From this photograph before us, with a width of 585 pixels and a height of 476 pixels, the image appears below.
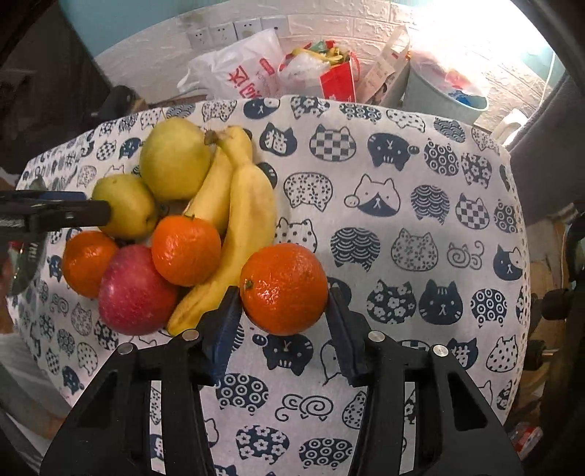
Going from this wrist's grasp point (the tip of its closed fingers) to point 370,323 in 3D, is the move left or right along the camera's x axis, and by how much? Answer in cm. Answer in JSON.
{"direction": "right", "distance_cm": 6.6}

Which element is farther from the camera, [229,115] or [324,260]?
[229,115]

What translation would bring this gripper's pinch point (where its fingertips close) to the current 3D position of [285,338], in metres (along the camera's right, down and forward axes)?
(0.001, 0.040, 0.029)

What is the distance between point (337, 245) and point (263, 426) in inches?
6.37

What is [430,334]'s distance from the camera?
139 millimetres

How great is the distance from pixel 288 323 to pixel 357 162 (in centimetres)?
14.9

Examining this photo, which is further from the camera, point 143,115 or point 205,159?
point 143,115

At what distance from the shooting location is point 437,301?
143 millimetres

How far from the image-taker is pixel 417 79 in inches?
14.68

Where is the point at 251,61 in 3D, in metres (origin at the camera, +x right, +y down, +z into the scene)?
(-0.087, -0.492, 0.486)

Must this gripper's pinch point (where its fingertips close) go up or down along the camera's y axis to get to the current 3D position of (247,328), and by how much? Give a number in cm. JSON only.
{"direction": "down", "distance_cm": 3.5}

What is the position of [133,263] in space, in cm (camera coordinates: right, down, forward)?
(-10.3, 1.8, 13.1)

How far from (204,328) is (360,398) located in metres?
0.138

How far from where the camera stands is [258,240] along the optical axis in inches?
6.19

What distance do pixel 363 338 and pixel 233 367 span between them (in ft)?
0.398

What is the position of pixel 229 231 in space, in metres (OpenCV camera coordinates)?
(-0.038, -0.004, 0.158)

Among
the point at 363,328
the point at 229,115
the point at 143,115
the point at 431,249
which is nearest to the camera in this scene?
the point at 363,328

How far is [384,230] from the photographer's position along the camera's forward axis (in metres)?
0.175

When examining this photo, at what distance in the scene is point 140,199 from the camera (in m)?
0.165

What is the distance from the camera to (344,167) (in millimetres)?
186

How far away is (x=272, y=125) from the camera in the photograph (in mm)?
198

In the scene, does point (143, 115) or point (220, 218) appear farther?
point (143, 115)

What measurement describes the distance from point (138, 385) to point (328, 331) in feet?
0.450

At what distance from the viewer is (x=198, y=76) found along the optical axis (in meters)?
0.523

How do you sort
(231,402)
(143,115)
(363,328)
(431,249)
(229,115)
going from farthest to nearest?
(143,115) > (229,115) > (431,249) > (231,402) > (363,328)

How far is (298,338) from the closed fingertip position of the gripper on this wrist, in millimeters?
50

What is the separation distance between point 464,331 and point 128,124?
17.72 inches
